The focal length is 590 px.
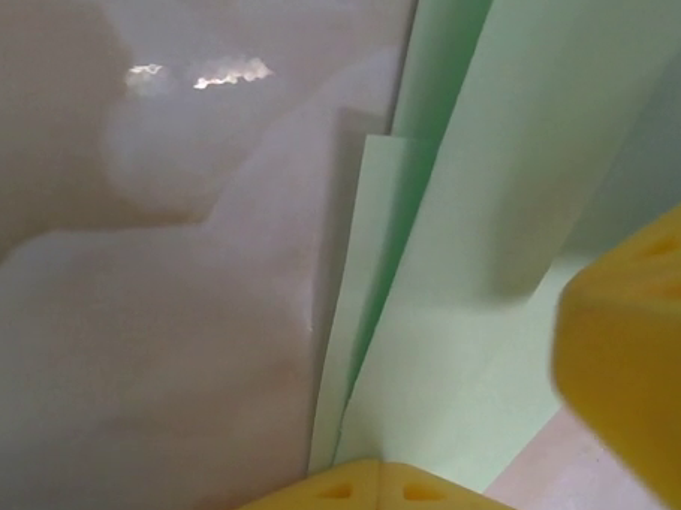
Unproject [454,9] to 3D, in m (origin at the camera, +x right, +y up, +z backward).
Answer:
(0.015, 0.032, -0.078)

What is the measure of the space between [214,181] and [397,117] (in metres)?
0.03

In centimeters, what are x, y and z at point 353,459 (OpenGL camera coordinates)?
(0.2, -3.1, -8.9)

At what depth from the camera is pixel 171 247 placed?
0.07 metres

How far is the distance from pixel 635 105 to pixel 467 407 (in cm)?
6.0

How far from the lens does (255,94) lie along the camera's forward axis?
0.07 m

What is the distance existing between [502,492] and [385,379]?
0.04m

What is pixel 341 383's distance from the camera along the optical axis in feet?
0.28

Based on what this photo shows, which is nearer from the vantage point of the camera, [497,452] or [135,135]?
[135,135]

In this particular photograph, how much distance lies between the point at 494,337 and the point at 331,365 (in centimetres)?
3.1

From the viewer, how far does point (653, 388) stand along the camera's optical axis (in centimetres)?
6.2

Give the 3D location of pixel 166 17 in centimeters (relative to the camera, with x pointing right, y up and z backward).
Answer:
(-1.8, 2.4, -6.2)

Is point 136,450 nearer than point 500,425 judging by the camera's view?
Yes

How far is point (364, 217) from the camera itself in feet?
0.26

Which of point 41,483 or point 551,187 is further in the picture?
point 551,187

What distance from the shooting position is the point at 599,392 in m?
0.07

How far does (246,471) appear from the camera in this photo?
0.08 m

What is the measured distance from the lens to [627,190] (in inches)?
4.16

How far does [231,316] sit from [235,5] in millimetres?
36

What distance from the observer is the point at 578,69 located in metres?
0.09

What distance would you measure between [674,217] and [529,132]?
0.03 meters
